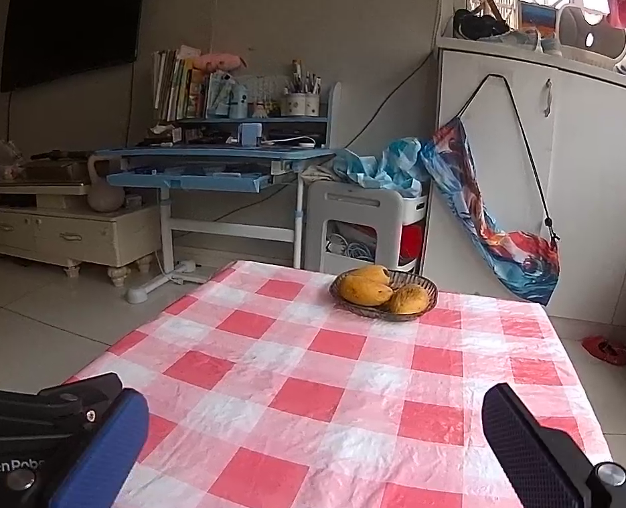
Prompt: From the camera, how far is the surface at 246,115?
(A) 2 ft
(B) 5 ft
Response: B

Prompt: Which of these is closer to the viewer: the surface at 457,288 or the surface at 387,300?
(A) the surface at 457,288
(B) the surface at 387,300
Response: B

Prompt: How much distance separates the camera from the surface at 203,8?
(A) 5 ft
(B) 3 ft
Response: A

